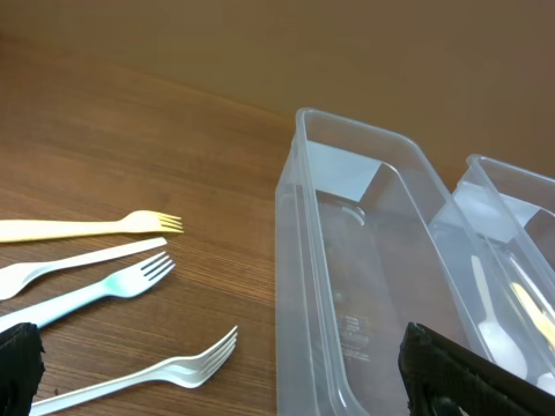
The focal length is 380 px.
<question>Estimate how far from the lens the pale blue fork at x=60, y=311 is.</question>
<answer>10.0 inches.</answer>
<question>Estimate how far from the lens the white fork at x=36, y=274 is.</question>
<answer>10.7 inches.</answer>
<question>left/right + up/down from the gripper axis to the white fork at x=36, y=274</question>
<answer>Left 5.3 inches, down 3.6 inches.</answer>
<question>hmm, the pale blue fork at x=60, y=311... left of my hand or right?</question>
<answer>Left.</answer>
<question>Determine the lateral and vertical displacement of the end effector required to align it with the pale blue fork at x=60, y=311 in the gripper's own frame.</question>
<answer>Left 4.3 inches, down 4.0 inches.</answer>
